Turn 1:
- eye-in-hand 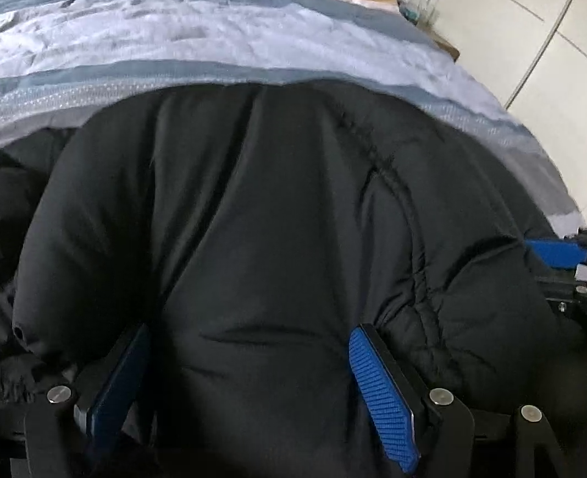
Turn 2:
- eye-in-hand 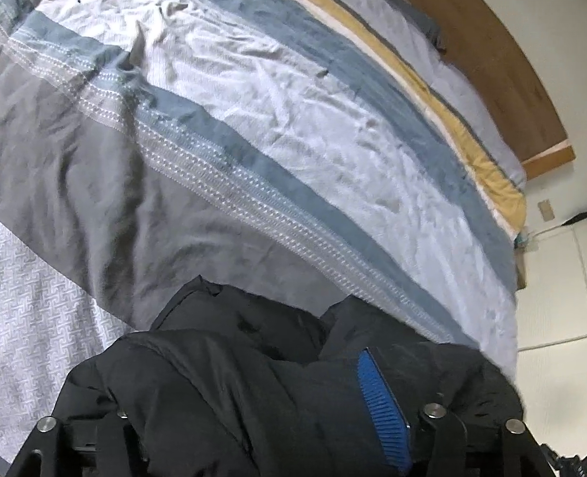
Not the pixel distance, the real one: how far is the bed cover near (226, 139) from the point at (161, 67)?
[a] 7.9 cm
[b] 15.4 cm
b

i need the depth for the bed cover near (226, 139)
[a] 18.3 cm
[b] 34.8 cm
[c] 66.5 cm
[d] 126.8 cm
b

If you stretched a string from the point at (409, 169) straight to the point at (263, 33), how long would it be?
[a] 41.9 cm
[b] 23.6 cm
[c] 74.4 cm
a

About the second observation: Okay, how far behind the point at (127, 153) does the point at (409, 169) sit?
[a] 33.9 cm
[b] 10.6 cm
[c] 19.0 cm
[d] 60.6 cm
a

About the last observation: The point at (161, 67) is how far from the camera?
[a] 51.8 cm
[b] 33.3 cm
b

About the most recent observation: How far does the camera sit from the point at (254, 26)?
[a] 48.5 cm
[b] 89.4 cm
a

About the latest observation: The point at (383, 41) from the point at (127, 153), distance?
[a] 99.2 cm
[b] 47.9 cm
a

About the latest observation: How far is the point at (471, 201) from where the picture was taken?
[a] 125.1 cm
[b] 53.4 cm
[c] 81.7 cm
c

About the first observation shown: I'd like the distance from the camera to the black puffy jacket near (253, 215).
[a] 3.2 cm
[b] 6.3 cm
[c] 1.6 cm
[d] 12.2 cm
d

